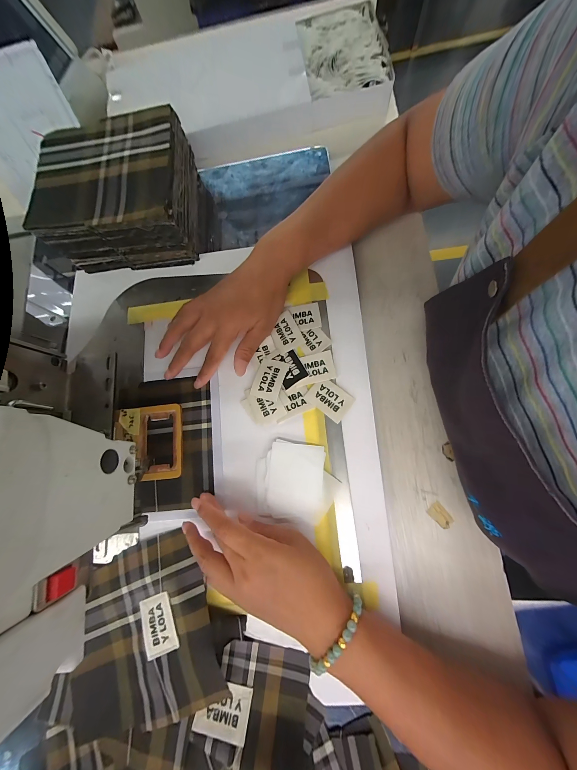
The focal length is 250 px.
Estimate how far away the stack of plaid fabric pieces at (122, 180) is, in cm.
31.8
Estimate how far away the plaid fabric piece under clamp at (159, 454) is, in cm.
29.6
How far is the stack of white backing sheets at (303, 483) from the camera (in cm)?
26.7
